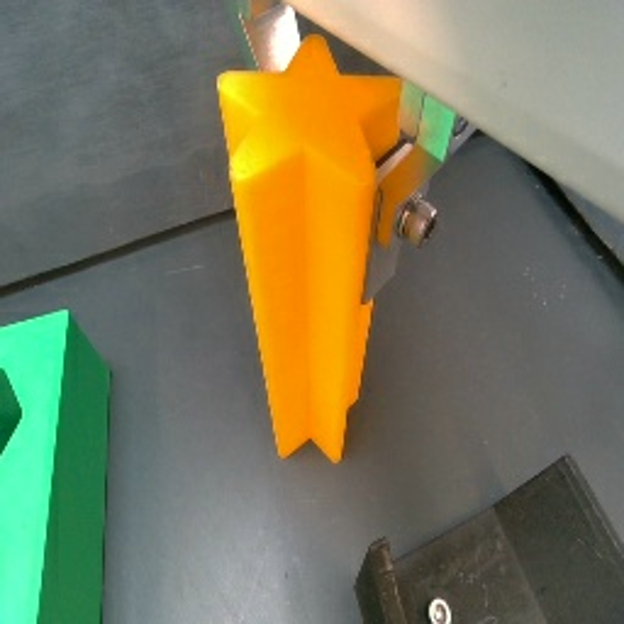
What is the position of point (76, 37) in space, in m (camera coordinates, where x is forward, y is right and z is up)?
(0.251, -0.151, 0.138)

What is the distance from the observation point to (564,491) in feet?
0.553

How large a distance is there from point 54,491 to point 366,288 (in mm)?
148

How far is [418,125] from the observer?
102 mm

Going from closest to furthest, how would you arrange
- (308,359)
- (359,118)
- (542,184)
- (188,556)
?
(359,118)
(308,359)
(188,556)
(542,184)

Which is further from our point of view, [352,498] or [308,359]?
[352,498]

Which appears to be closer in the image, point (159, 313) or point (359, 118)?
point (359, 118)

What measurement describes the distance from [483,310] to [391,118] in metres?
0.170

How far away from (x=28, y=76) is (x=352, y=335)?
259 millimetres

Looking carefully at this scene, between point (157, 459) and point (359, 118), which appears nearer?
point (359, 118)

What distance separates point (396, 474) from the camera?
206 millimetres

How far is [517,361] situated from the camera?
0.761 feet

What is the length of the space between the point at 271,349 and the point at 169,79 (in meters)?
0.197

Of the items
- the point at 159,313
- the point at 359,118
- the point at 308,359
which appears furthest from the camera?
the point at 159,313

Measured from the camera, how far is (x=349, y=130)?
0.340 feet

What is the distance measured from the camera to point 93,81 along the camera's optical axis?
0.257 metres

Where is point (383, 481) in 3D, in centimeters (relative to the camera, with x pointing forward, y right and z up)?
(20.5, 4.3, -6.7)

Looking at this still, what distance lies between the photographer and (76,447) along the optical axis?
7.30 inches

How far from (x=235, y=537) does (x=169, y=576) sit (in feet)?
0.113

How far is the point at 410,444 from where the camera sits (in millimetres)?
213

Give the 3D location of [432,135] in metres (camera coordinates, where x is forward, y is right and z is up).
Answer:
(0.102, 0.034, 0.036)

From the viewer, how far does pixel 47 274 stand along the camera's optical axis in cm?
27.3

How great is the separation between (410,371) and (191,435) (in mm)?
133
